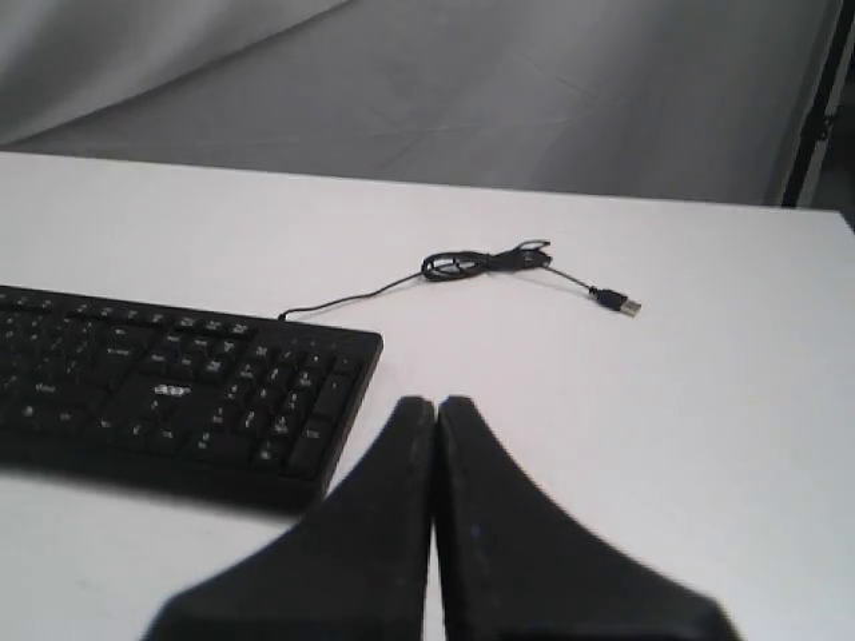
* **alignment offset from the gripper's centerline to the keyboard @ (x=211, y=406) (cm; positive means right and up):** [-12.8, -13.0]
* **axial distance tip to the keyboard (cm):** 25.1
